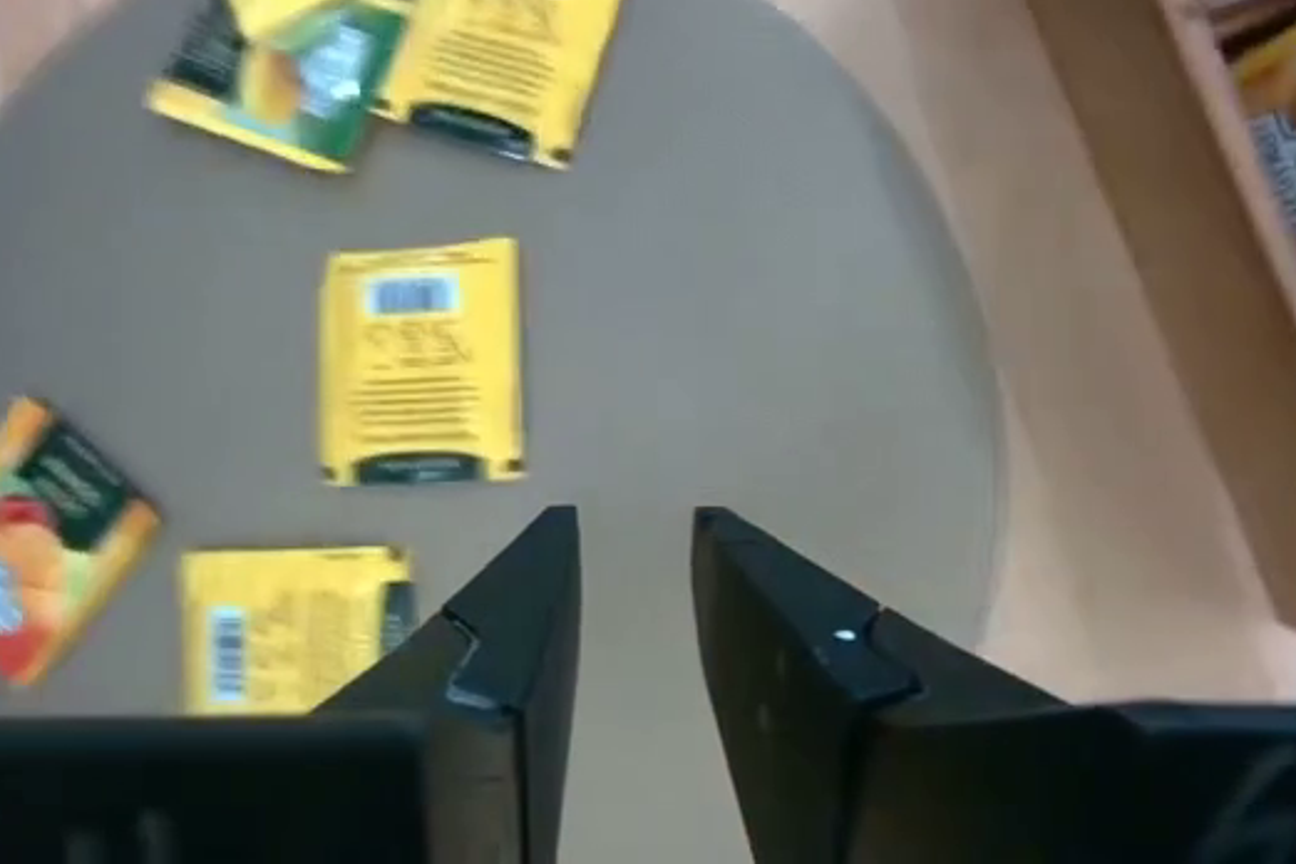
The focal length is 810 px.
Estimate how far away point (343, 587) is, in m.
0.253
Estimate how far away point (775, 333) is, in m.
0.245
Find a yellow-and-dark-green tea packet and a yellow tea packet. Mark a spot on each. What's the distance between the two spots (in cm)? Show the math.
Yellow-and-dark-green tea packet: at (276, 93), depth ≈ 26.8 cm
Yellow tea packet: at (420, 383), depth ≈ 25.3 cm
Difference across the image ≈ 11.0 cm
Depth difference = 26.8 − 25.3 = 1.5 cm
Distance = √(difference across the image² + depth difference²) = √(11.0² + 1.5²) = 11.1 cm
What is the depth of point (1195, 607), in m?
0.223
